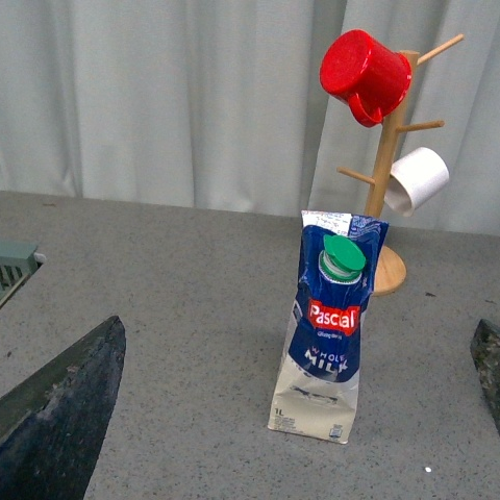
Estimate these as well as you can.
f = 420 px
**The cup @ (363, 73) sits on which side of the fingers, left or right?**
Right

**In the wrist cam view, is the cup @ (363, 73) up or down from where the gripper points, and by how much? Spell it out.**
Up two centimetres

